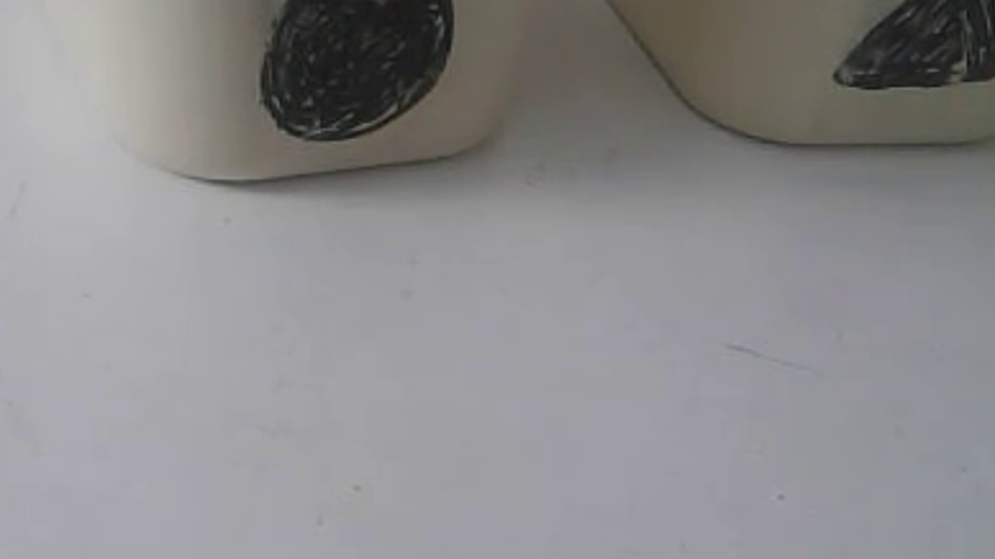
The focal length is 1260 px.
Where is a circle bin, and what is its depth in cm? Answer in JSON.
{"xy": [288, 21], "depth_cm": 44.0}
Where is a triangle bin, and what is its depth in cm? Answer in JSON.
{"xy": [891, 11], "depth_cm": 51.2}
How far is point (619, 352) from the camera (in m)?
0.43
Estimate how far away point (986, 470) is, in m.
0.41
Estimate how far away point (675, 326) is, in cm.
44.7
